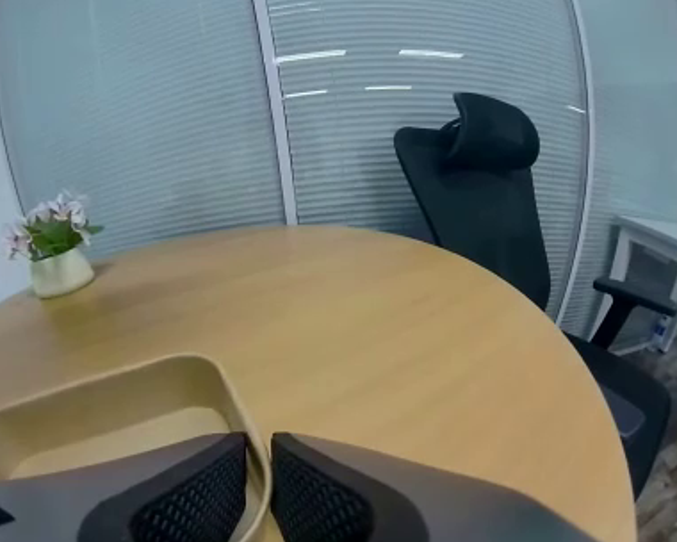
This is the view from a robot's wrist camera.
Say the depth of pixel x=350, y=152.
Approximately 0.748 meters

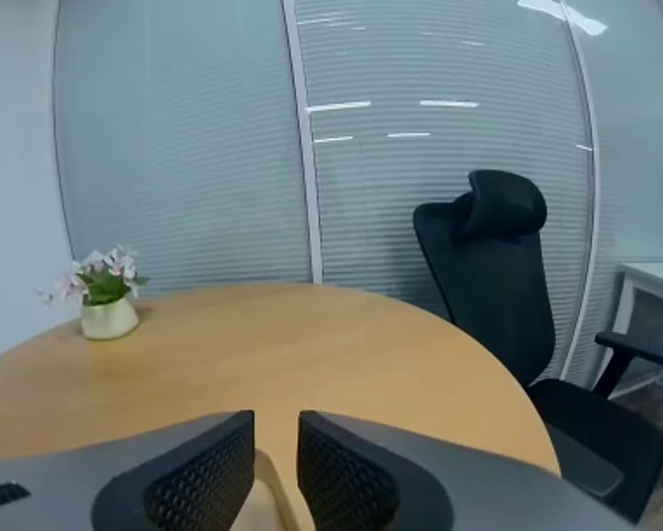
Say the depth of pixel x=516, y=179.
Approximately 0.645 meters

